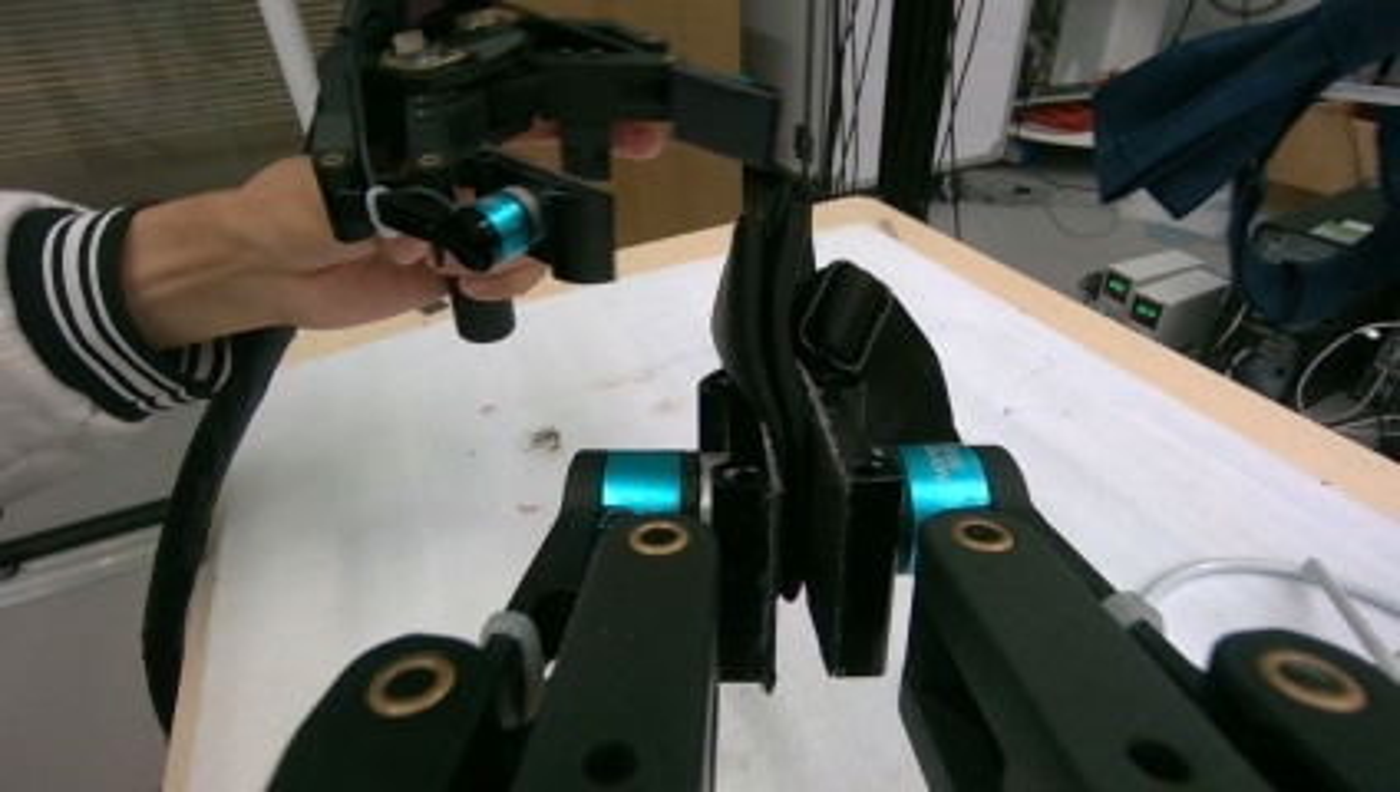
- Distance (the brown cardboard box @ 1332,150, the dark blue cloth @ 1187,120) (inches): 98
